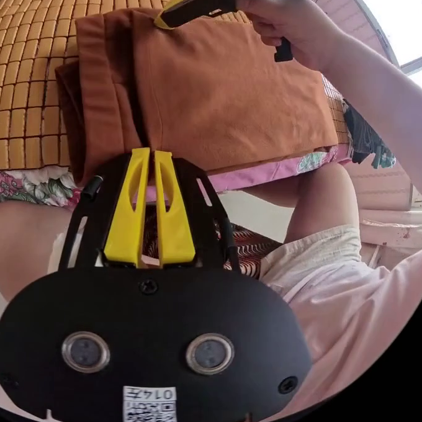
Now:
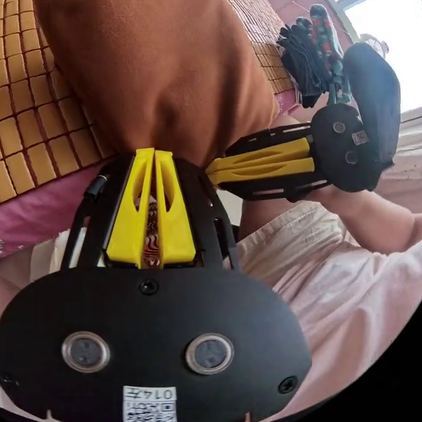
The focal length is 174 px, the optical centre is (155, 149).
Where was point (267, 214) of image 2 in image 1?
[309, 231]
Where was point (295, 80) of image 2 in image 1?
[351, 136]
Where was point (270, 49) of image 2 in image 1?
[337, 105]
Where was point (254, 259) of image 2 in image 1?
[295, 258]
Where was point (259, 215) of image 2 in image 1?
[302, 231]
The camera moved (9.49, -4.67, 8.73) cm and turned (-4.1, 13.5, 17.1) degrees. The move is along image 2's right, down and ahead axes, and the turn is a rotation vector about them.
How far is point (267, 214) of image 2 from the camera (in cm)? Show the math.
Match in image 1: (309, 231)
Lens distortion: too large to triangulate
Depth by eye ~ 22.7 cm
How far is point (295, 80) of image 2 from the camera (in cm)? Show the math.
Match in image 1: (351, 136)
Lens distortion: too large to triangulate
Depth by eye ~ 40.4 cm
